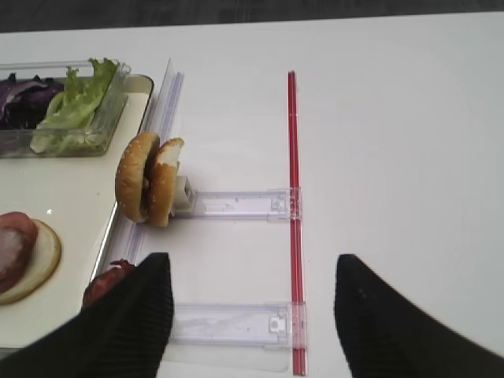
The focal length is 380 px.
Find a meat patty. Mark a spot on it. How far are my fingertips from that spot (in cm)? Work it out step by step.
Where the fingertips would meet: pixel (253, 283), depth ≈ 11.9 cm
Meat patty: pixel (14, 243), depth ≈ 36.0 cm
Forward = object depth - fingertip depth = 36.0 - 11.9 = 24.1 cm
Right of the fingertips ≈ -22.2 cm
Down from the fingertips ≈ 2.9 cm
Straight-line distance = √(forward² + right² + down²) = √(24.1² + (-22.2)² + 2.9²) = 32.9 cm
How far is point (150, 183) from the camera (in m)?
0.354
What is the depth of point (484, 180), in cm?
41.0
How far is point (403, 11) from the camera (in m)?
1.661
